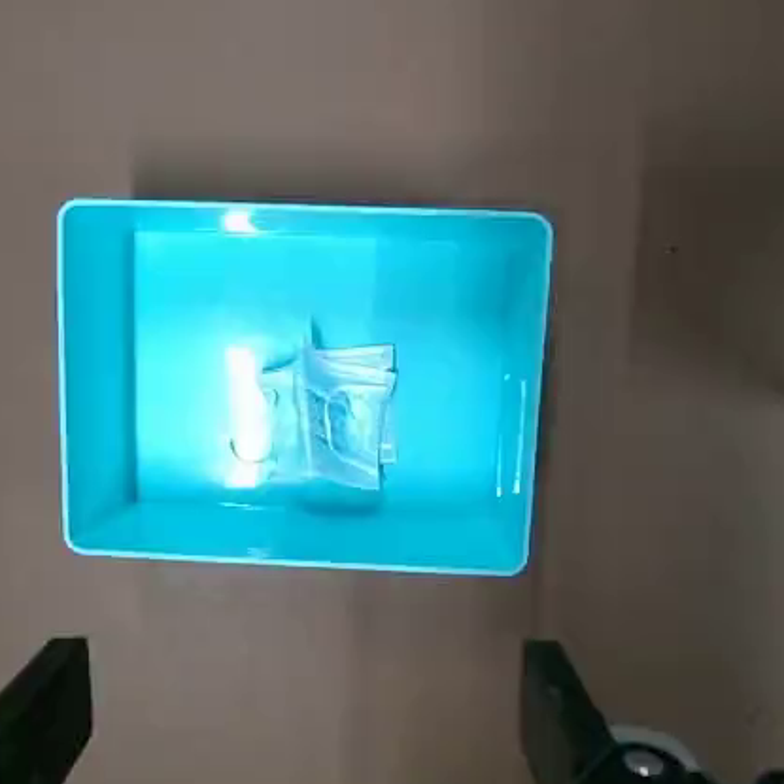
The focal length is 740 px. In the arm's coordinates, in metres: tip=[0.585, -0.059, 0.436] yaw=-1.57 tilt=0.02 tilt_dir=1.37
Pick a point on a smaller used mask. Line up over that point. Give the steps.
Smaller used mask: at (342, 416)
Spot straight below the gripper: (360, 413)
Gap right in the image ~ -0.013 m
Gap up in the image ~ -0.003 m
Image right, in the arm's axes = (cos(yaw), sin(yaw)) = (cos(-1.57), sin(-1.57)) = (0.001, -1.000)
Image up, in the arm's axes = (-sin(yaw), cos(yaw)) = (1.000, 0.001)
Move = gap right * image right + gap up * image up = -0.013 * (0.001, -1.000) + (-0.003) * (1.000, 0.001) = (-0.003, 0.013) m
New position = tip + move = (0.585, -0.059) + (-0.003, 0.013) = (0.582, -0.046) m
Length of the move = sqrt((-0.003)**2 + 0.013**2) = 0.013 m
Lined up before moving (within 0.02 m)? 0.013 < 0.02, so yes
